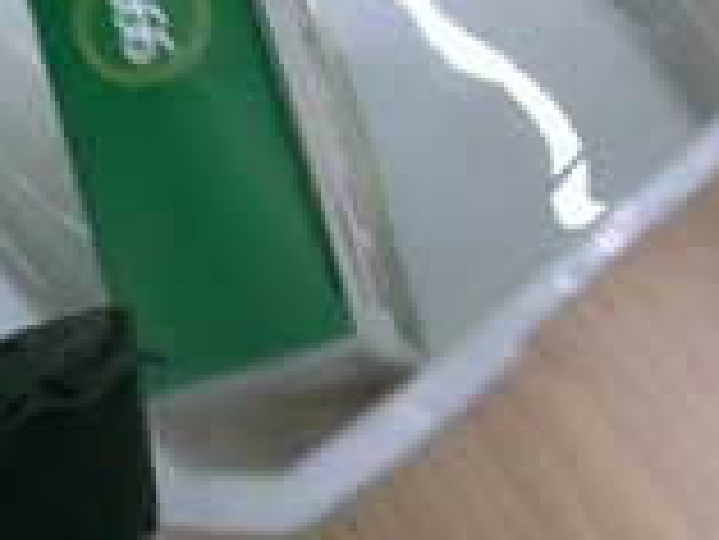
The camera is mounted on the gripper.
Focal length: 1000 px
The distance from the point at column 226, row 199 to the box at pixel column 190, row 80 is 1.5 cm.
From where the picture was taken, the point at column 103, row 34 is about 13.0 cm away.
In this image, the depth of the point at column 157, row 286 is roughly 12.9 cm.
The z-distance from the camera to the box at pixel column 190, row 80 is 12.8 cm.
The point at column 240, row 162 and the point at column 702, row 382 sit about 17.3 cm from each other.
Between the point at column 226, row 199 and the point at column 702, row 382, the lens is nearest to the point at column 226, row 199.
Between the point at column 107, row 70 and the point at column 652, row 336, the one that lies farther from the camera is the point at column 652, row 336.
